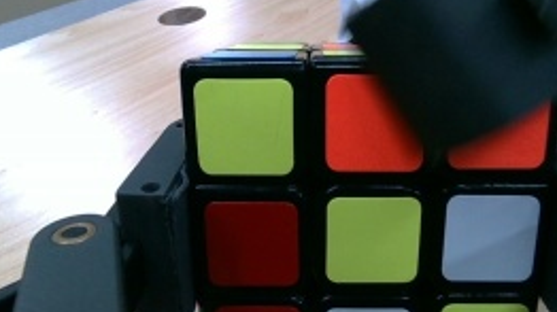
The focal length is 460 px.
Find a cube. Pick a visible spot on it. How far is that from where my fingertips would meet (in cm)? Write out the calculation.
Where the fingertips would meet: pixel (344, 168), depth ≈ 11.4 cm
Cube: pixel (356, 234), depth ≈ 7.9 cm
Forward = object depth − fingertip depth = 7.9 − 11.4 = -3.5 cm
Right of the fingertips ≈ -0.1 cm
Down from the fingertips ≈ 0.9 cm
Total distance = √(forward² + right² + down²) = √((-3.5)² + (-0.1)² + 0.9²) = 3.6 cm
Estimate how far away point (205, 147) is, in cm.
7.7
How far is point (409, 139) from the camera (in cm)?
7.4
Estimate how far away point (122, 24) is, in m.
0.47
